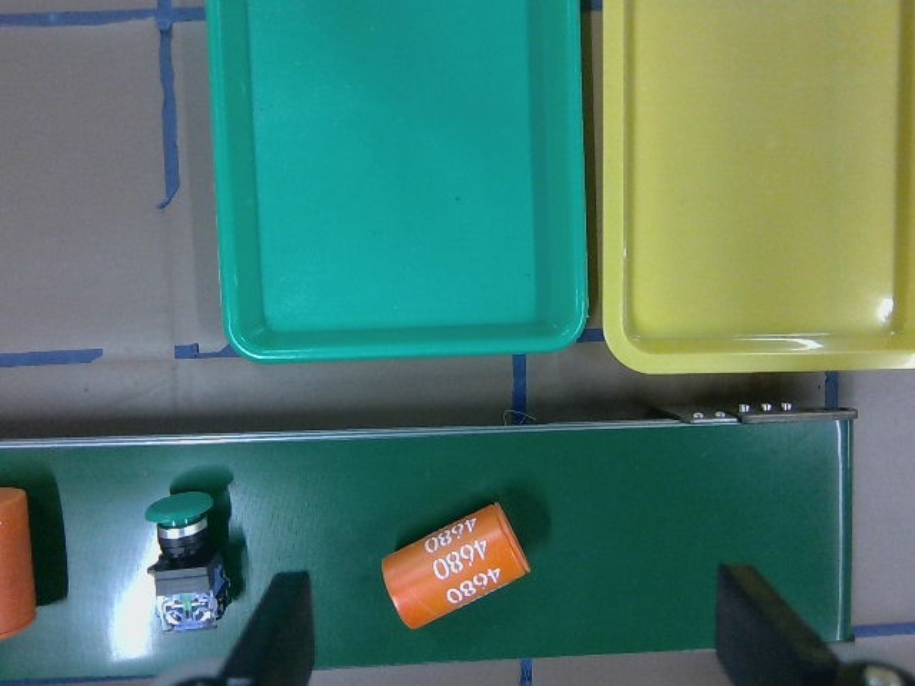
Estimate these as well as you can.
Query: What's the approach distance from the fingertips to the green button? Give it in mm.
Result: 237
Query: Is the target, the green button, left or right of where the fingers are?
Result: left
